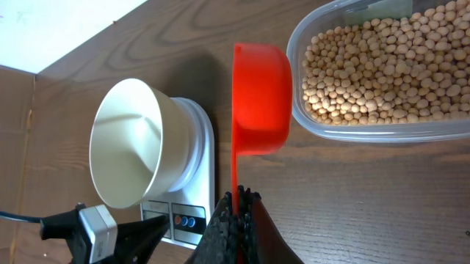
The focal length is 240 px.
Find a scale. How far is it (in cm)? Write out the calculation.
Location: (186, 204)
Opposite edges: (167, 241), (204, 112)
Size in the image = sqrt((204 - 167)^2 + (241 - 112)^2) = 134 px
True size: about 20.4 cm
Distance = focal length * true size / size in the image = 240 * 20.4 / 134 = 36.5 cm
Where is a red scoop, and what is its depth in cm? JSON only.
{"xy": [261, 84], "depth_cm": 9.9}
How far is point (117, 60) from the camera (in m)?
0.540
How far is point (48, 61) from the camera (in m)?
0.770
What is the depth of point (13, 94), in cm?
81.6
